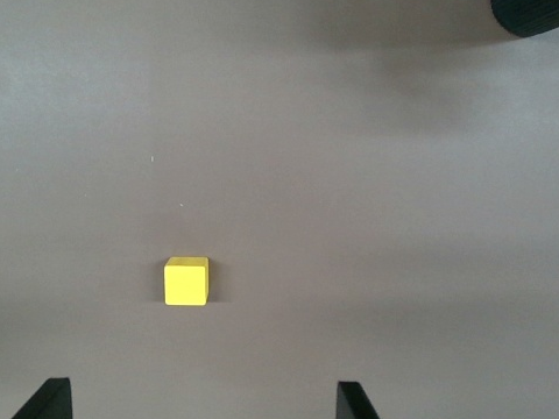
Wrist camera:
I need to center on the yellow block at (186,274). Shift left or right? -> left
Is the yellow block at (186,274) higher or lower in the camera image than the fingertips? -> higher
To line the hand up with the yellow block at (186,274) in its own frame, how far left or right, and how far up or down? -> 1.8 inches left; 1.5 inches down
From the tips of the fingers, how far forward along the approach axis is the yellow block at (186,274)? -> 14.8 inches
